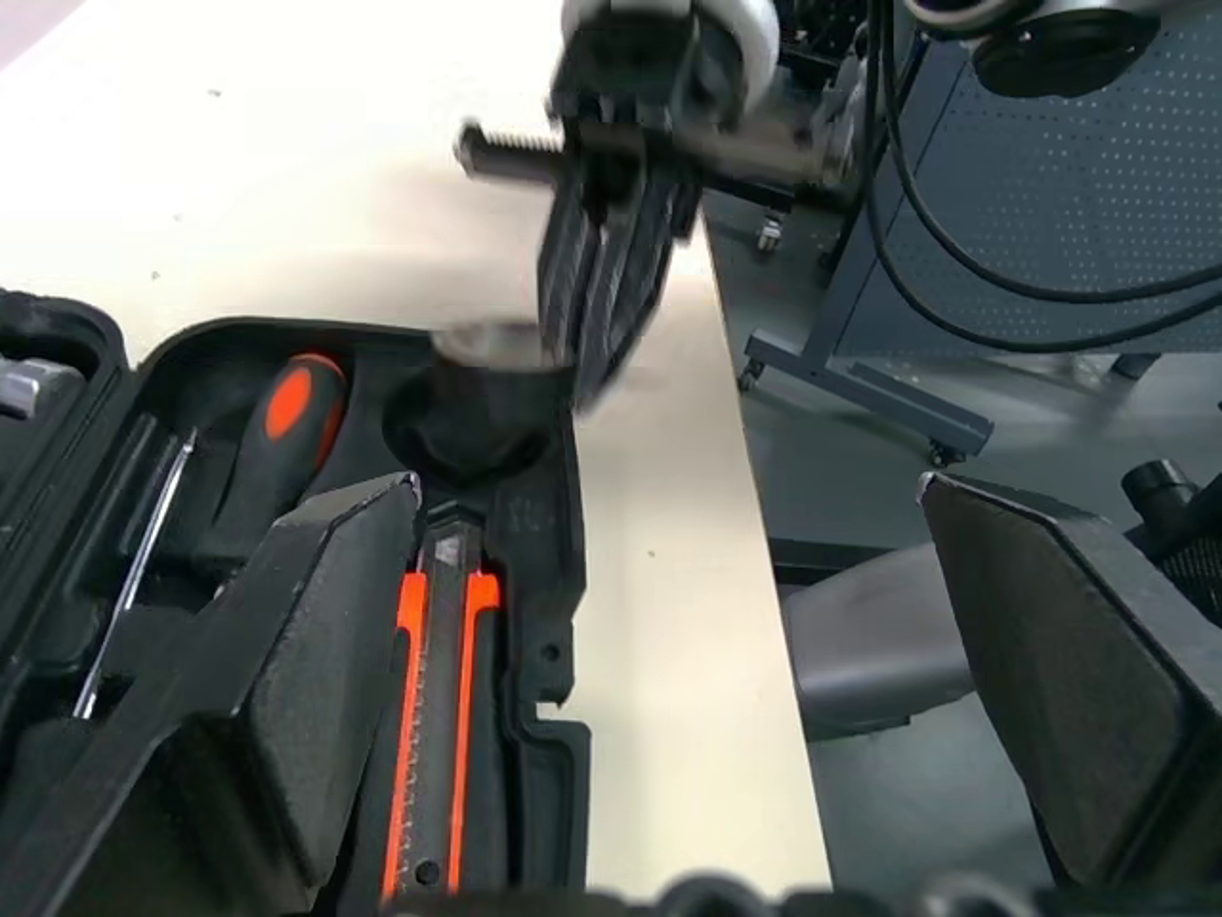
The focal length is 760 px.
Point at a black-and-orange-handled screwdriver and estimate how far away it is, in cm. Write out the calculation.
Position in the image: (291, 434)
Endpoints: (241, 445), (309, 479)
Size in pixels = sqrt((309 - 241)^2 + (479 - 445)^2) = 76 px
True size: about 2.3 cm
Depth = focal length * true size / size in pixels = 760 * 2.3 / 76 = 23.0 cm
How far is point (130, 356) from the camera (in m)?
0.264
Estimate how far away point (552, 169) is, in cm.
24.6
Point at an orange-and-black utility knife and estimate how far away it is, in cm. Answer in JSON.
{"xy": [447, 845], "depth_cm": 16.8}
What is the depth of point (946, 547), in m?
0.099
